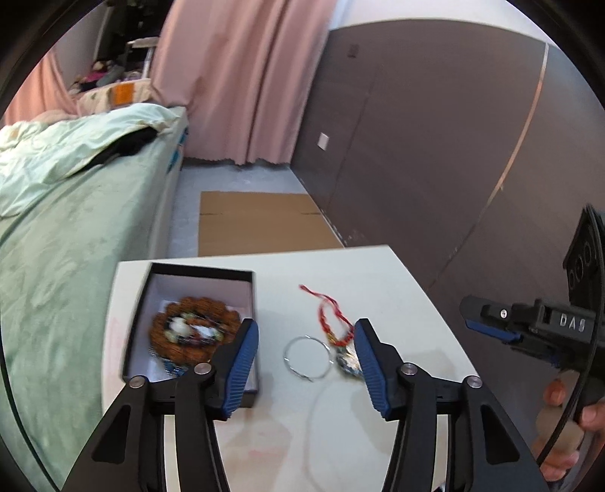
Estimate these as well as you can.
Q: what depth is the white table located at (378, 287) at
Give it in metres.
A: approximately 0.332 meters
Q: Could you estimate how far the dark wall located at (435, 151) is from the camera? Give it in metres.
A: approximately 0.626 meters
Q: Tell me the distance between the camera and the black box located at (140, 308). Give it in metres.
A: approximately 0.161 meters
